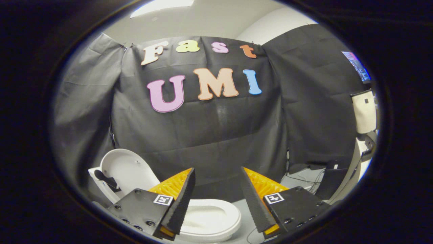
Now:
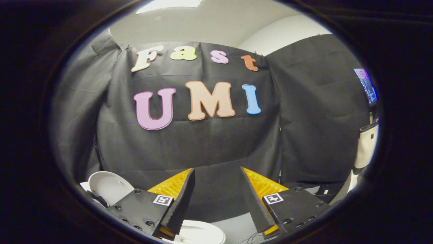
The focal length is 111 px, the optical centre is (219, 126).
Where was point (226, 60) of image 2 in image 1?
[226, 50]
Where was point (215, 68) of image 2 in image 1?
[218, 57]
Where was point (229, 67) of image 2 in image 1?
[229, 56]
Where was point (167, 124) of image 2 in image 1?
[179, 106]
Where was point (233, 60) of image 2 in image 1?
[233, 50]
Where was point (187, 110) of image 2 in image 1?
[197, 92]
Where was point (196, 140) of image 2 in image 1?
[206, 118]
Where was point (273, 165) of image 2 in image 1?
[278, 143]
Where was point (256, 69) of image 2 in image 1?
[254, 56]
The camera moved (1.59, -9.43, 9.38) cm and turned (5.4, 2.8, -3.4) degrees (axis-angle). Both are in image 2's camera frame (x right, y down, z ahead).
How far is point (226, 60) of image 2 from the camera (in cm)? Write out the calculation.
Match in image 1: (226, 50)
Lens distortion: too large to triangulate
Depth by eye ~ 79.9 cm
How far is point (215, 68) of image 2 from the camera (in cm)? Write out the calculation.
Match in image 1: (218, 57)
Lens distortion: too large to triangulate
Depth by eye ~ 75.7 cm
